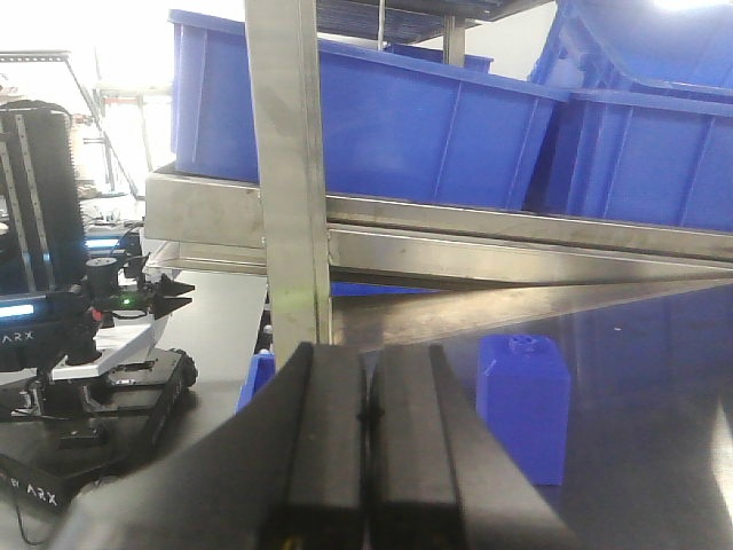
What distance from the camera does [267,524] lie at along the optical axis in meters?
0.062

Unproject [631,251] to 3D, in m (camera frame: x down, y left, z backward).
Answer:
(0.004, -0.328, -0.670)

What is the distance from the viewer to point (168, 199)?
1.965ft

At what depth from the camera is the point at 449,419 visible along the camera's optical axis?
0.287 ft

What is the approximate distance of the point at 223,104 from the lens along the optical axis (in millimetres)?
613

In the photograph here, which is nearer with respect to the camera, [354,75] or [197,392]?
[354,75]

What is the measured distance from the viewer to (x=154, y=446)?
1.500m

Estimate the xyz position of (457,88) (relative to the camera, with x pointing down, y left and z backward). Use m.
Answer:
(-0.186, -0.122, -0.664)

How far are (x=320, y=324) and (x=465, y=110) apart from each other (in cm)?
31.1

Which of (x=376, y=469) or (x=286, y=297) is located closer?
(x=376, y=469)

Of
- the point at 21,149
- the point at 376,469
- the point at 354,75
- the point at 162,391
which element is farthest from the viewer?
the point at 162,391

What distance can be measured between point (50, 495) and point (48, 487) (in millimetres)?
19

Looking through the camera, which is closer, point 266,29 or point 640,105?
point 266,29

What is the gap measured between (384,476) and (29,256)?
4.298 feet

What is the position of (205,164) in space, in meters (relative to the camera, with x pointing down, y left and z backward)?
(-0.093, 0.165, -0.633)

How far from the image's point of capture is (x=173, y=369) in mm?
1681

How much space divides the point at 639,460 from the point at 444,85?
1.499 feet

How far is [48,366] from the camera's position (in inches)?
47.37

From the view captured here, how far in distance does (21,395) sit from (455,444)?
1620mm

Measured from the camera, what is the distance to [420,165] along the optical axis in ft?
2.244

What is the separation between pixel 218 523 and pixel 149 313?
1222 mm

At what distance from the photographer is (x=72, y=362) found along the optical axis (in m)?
1.182

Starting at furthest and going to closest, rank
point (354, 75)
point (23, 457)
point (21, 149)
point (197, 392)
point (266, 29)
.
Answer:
point (197, 392)
point (23, 457)
point (21, 149)
point (354, 75)
point (266, 29)
